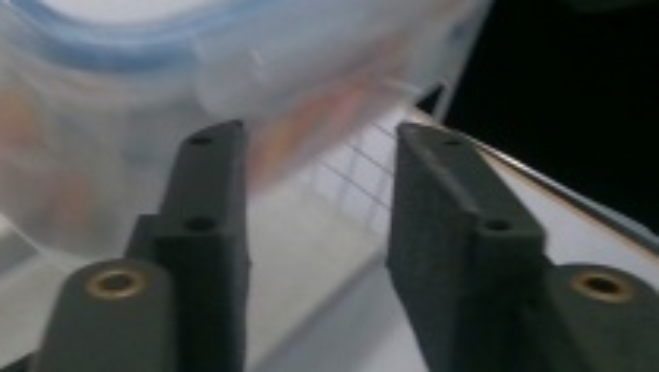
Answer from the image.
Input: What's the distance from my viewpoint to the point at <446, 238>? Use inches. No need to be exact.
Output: 4 in
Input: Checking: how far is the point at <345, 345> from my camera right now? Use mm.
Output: 414 mm
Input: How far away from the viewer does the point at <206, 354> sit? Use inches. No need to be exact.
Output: 3 in
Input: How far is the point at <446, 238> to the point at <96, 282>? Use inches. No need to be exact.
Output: 2 in
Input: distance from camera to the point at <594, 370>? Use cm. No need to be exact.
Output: 7 cm
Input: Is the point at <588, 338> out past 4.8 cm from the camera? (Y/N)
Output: Y
